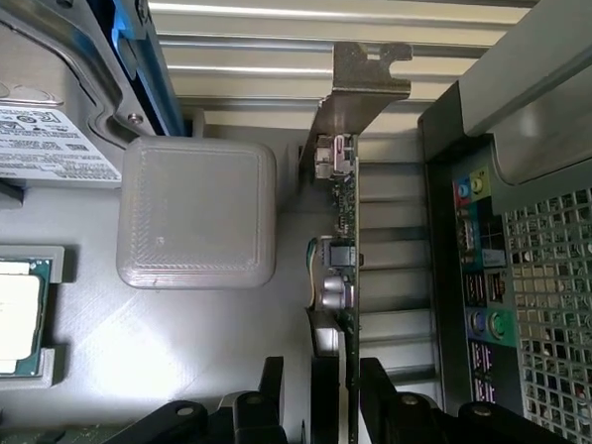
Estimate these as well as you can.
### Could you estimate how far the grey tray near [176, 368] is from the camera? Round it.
approx. 19 cm

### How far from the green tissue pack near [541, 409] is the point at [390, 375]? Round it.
This photo doesn't show any green tissue pack.

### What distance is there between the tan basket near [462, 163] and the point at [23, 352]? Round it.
I can't spot any tan basket.

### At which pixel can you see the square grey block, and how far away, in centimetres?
[195, 214], 7 cm

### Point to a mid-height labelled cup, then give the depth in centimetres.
I can't spot any mid-height labelled cup.

